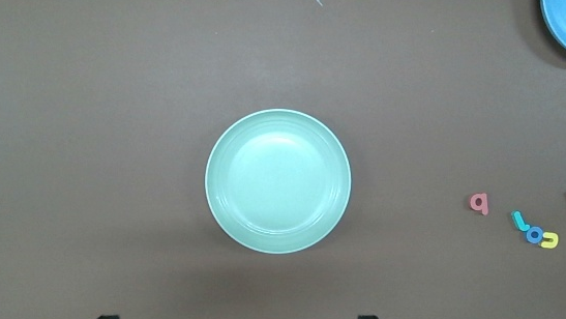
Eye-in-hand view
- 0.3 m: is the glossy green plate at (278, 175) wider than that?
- No.
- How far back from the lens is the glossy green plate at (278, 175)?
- ~0.56 m.
